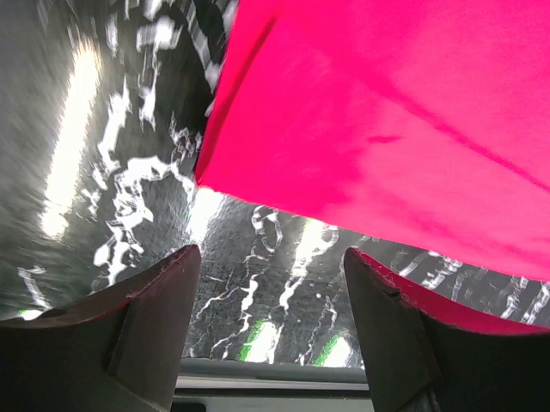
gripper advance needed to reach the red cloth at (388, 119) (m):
0.12
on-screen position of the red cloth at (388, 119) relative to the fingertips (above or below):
above
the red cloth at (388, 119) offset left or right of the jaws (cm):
right 8
